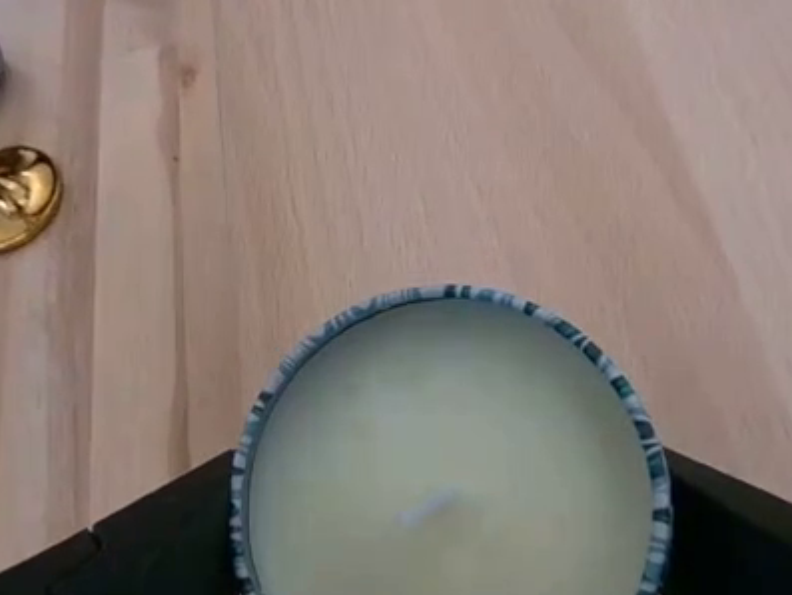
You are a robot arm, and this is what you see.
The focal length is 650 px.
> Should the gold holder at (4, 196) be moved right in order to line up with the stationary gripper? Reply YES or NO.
YES
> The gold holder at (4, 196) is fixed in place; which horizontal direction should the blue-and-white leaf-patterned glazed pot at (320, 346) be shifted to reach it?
left
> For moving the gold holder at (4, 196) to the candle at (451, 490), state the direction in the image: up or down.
down
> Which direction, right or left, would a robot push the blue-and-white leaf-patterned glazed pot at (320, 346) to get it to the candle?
right
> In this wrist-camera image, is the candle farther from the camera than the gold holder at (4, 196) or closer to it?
closer
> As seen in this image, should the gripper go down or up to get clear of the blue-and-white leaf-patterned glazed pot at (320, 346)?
down
